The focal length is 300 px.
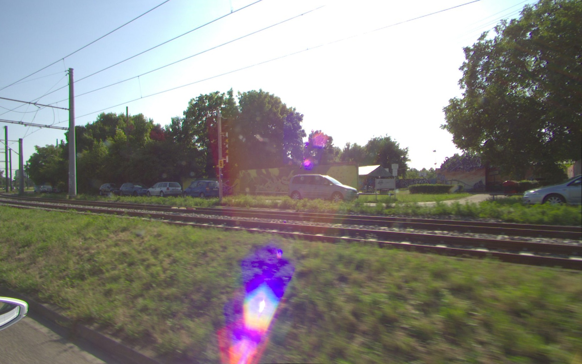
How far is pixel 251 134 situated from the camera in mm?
44703

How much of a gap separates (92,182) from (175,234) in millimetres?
44514

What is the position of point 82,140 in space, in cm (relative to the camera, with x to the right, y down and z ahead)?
(-3246, -697, 4624)

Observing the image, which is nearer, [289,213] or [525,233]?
[525,233]

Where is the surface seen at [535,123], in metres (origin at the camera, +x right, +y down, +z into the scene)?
(14.48, -3.68, 17.66)

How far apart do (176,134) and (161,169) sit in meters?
7.60

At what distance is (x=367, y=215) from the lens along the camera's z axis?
10455 mm

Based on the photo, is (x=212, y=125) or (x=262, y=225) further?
(x=212, y=125)

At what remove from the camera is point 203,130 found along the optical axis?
39.5 meters

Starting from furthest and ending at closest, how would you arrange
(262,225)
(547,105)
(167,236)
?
(547,105)
(262,225)
(167,236)

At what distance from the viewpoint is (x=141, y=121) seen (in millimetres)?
36217

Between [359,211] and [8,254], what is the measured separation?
31.1ft

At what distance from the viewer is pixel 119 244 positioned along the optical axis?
5.09m

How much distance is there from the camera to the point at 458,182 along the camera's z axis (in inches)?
1594

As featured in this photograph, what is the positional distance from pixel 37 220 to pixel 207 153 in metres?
41.2

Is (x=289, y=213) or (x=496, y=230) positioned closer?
(x=496, y=230)

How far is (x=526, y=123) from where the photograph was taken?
18.1 metres

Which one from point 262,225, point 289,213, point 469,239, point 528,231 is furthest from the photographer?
point 289,213

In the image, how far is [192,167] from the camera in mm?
37318

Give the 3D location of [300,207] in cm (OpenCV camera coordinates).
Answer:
(37, 80, 1211)

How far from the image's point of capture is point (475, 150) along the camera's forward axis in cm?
2579

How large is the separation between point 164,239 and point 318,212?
7.21m

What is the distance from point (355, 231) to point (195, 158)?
1292 inches
